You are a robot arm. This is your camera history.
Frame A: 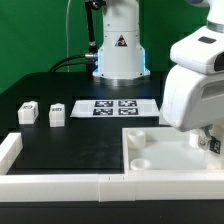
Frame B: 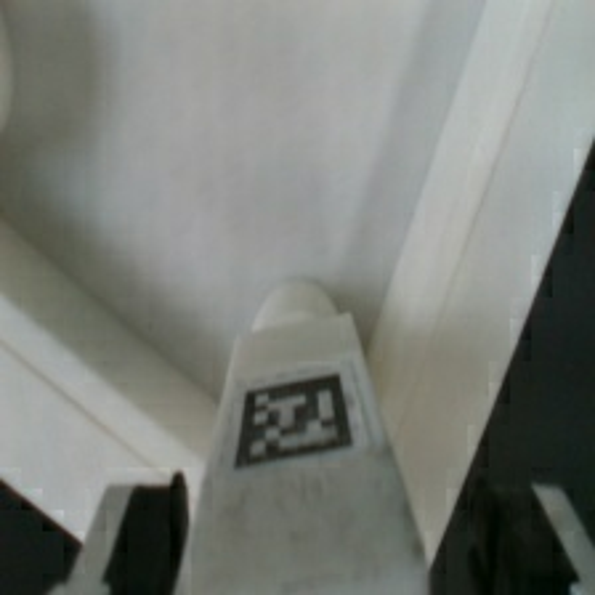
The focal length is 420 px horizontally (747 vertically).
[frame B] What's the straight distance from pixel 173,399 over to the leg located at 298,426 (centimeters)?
6.1

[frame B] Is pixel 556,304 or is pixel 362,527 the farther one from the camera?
pixel 556,304

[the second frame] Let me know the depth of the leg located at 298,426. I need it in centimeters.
7.7

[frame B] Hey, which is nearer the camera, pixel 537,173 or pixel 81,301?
pixel 537,173

